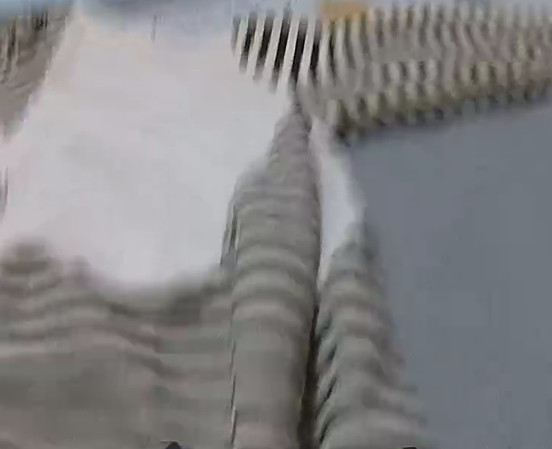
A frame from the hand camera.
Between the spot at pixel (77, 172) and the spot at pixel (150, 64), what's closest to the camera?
the spot at pixel (77, 172)

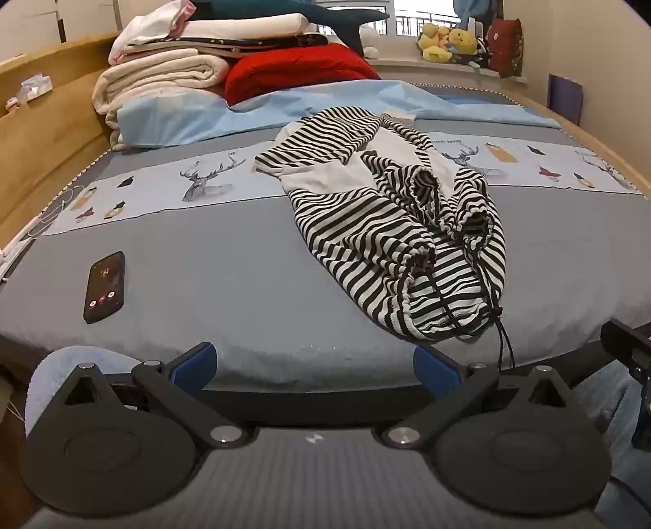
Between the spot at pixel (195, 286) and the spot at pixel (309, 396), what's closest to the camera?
the spot at pixel (309, 396)

